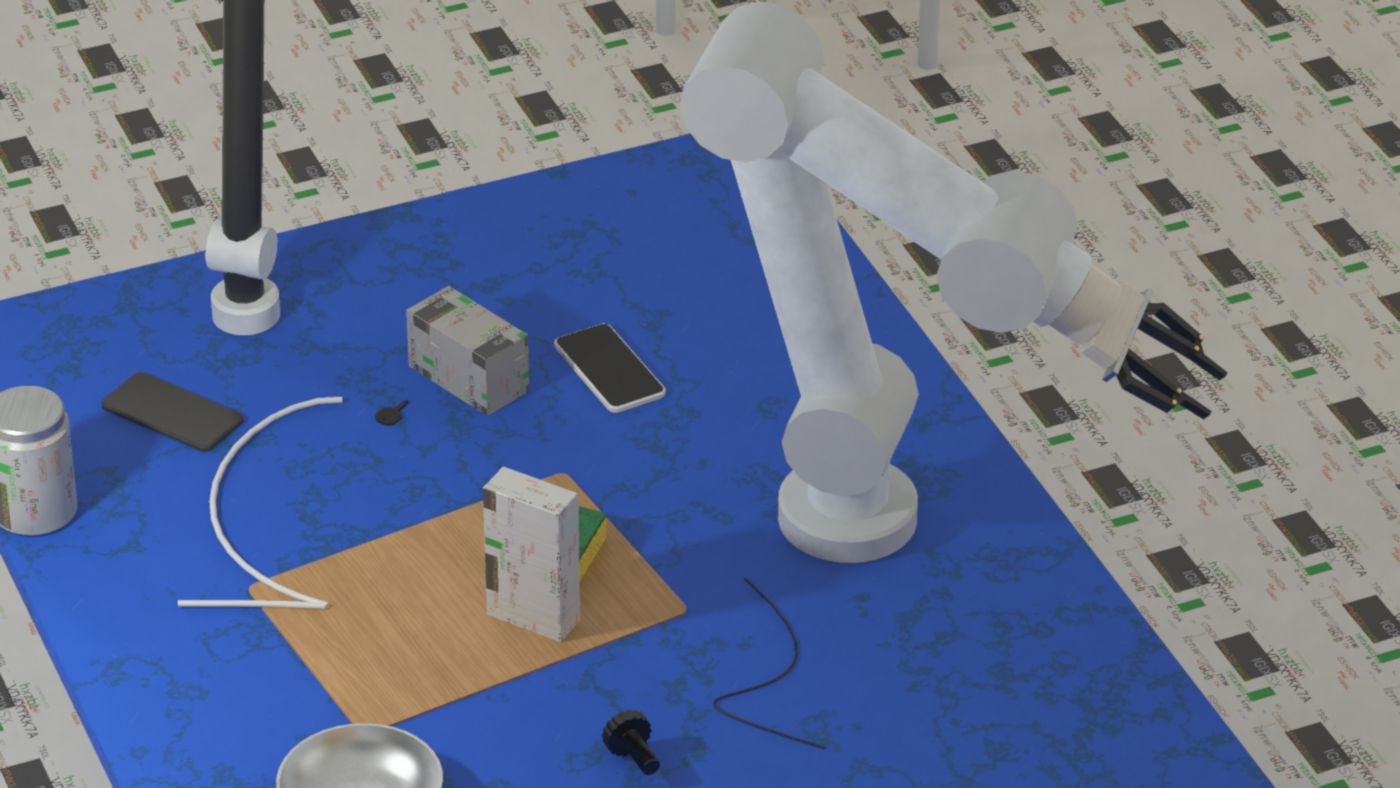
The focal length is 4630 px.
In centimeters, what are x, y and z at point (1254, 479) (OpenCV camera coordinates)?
(69.6, 10.7, 581.4)

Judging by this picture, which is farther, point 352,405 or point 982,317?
point 352,405

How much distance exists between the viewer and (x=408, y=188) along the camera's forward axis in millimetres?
6304

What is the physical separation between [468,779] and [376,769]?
0.090 meters

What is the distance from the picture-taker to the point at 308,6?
6.658m

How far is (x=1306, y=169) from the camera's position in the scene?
634.7cm

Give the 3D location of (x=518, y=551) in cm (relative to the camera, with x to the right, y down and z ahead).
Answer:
(-18.0, 15.6, 459.0)

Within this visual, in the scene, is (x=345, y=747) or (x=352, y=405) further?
(x=352, y=405)

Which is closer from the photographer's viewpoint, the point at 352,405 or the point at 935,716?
the point at 935,716

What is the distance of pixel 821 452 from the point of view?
4.668 metres

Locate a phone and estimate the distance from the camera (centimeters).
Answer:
(172, 411), 491.8 centimeters

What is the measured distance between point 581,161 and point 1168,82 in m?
1.461

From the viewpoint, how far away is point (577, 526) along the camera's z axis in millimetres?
4582

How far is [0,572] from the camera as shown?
5.662 m

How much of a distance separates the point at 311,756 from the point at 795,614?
52.9cm

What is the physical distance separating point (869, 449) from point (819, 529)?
0.124 m

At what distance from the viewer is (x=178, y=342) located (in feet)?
16.492

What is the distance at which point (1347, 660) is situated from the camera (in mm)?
5543
